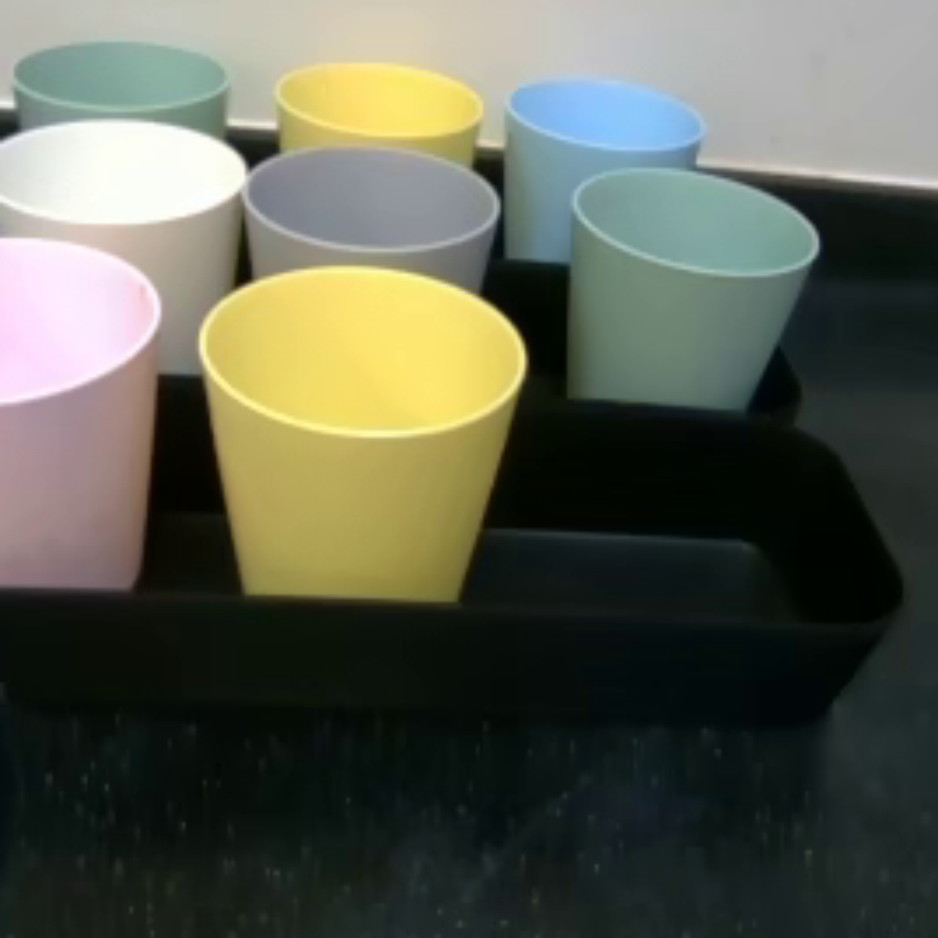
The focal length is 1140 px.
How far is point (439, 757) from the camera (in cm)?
27.5
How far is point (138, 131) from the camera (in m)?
0.348
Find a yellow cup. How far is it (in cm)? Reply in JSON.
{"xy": [365, 362], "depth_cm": 29.1}
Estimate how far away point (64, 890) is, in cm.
23.6
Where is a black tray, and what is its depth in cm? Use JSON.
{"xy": [684, 572], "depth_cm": 34.2}
